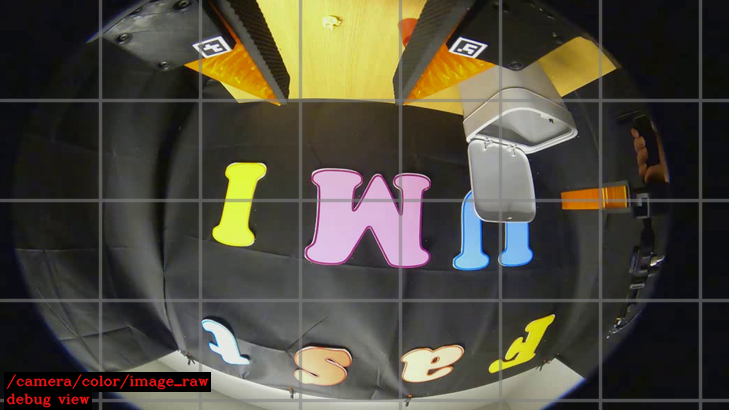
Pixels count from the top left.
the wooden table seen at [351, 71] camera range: 0.54 m.
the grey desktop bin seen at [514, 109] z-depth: 0.26 m.
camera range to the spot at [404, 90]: 0.12 m.
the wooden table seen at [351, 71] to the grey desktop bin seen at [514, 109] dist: 0.48 m.
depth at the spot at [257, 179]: 0.63 m.
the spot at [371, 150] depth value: 0.67 m.
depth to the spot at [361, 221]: 0.61 m.
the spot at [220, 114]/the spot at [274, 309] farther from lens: The spot at [220, 114].
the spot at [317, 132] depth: 0.67 m.
